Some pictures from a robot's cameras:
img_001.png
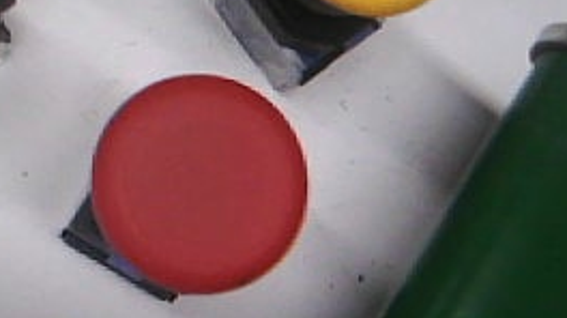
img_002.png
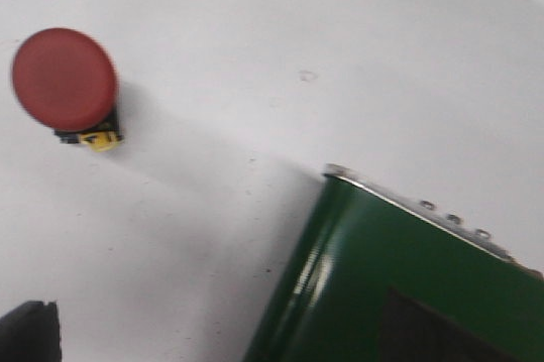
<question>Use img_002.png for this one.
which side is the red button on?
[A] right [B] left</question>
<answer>[B]</answer>
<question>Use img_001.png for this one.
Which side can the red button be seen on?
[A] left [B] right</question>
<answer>[A]</answer>
